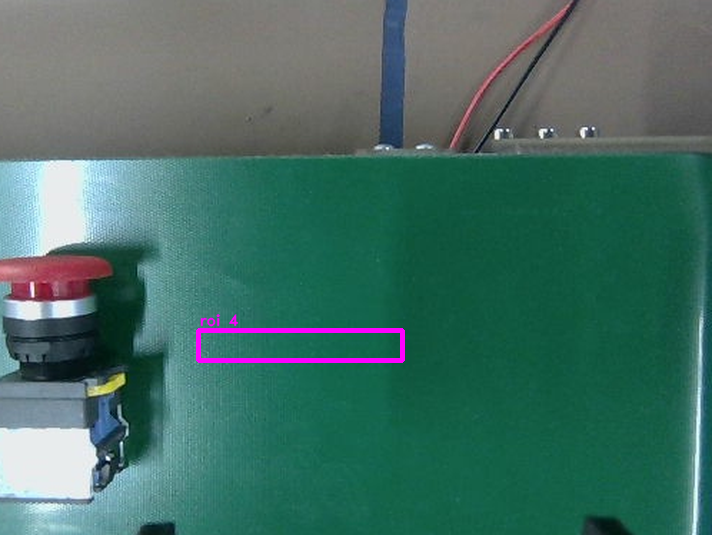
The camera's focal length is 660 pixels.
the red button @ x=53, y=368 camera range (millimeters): 213
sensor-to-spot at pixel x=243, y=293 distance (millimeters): 231
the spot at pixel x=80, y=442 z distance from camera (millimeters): 208
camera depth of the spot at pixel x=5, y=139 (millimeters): 301
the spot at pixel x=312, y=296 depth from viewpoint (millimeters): 230
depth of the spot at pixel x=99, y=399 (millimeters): 214
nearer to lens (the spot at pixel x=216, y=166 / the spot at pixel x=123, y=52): spot at pixel x=216, y=166
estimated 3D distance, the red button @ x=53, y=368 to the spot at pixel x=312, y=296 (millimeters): 89
